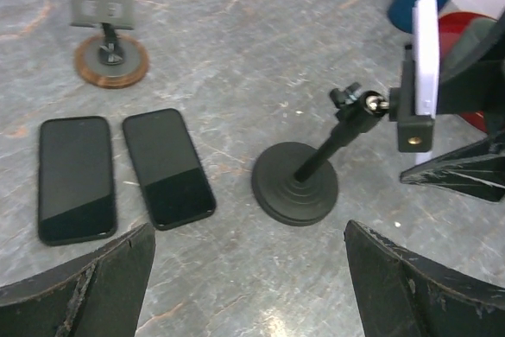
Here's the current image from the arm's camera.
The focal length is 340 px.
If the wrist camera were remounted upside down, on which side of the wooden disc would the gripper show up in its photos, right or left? left
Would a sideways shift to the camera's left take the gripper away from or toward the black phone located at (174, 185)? toward
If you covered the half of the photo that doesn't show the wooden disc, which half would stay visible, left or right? left
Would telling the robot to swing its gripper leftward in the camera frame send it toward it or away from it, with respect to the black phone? toward it
